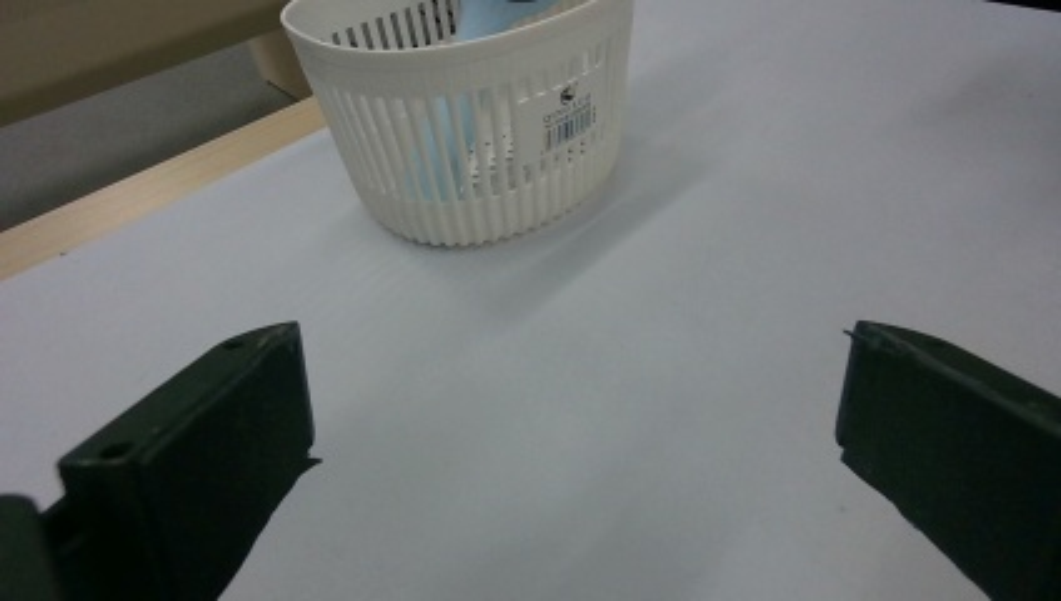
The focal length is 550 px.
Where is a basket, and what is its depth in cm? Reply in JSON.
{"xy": [476, 138], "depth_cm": 22.1}
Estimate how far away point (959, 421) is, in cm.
6.8
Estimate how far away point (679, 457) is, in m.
0.19
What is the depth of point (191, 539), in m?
0.06
